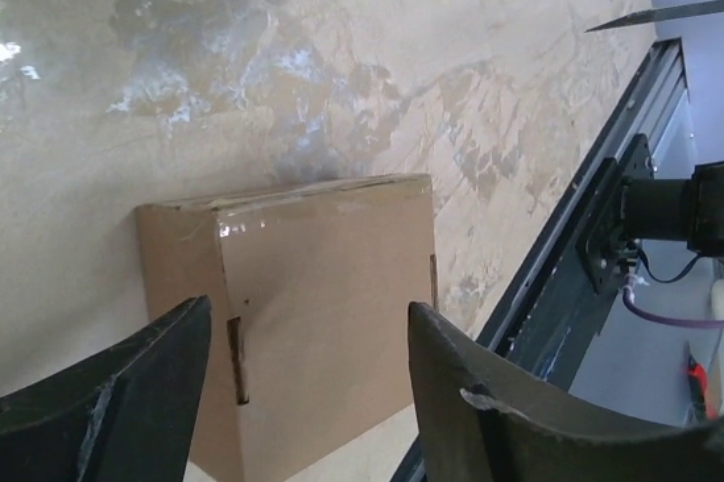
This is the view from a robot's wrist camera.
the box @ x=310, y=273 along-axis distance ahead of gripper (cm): 3.0
